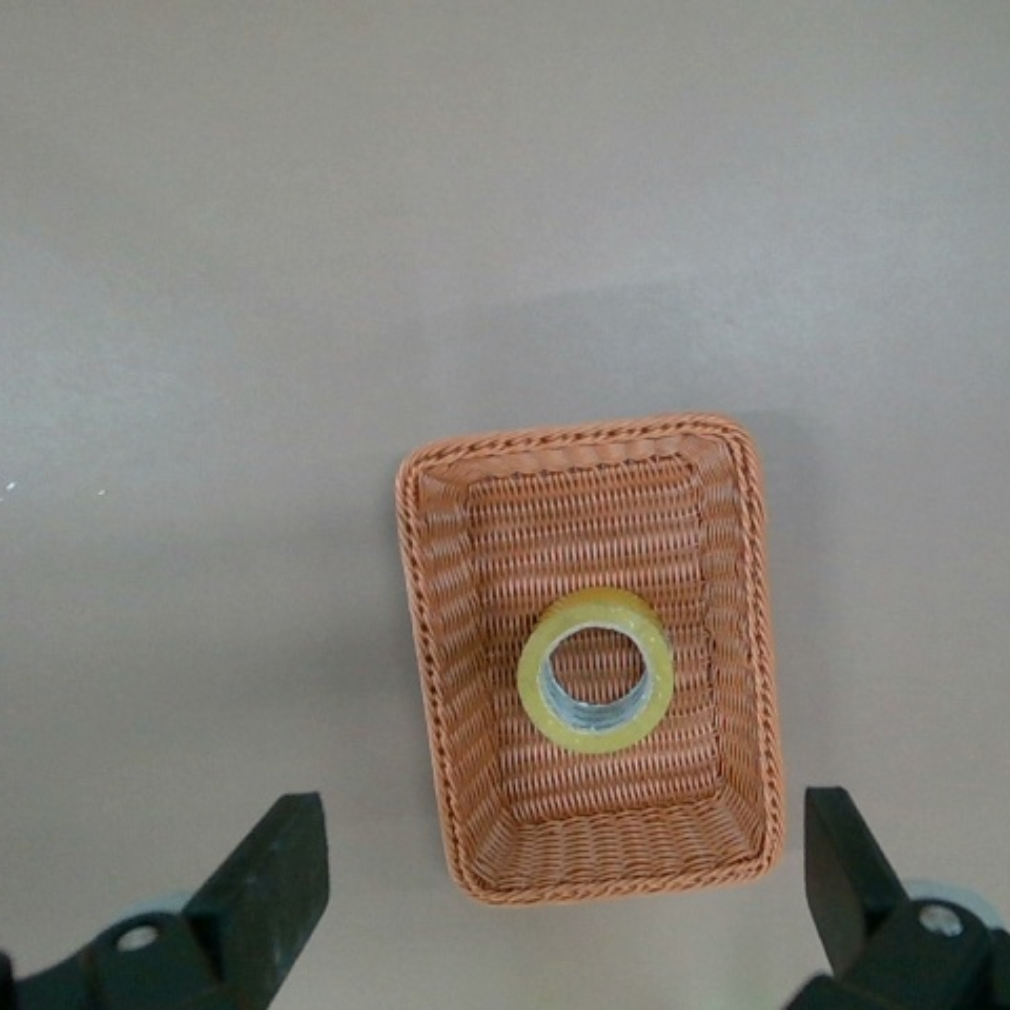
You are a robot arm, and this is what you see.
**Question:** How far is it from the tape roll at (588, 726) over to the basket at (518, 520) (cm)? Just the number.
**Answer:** 16

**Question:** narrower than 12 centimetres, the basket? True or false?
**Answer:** false

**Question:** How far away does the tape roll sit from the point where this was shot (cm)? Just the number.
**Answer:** 58

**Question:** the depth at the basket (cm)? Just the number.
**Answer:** 61

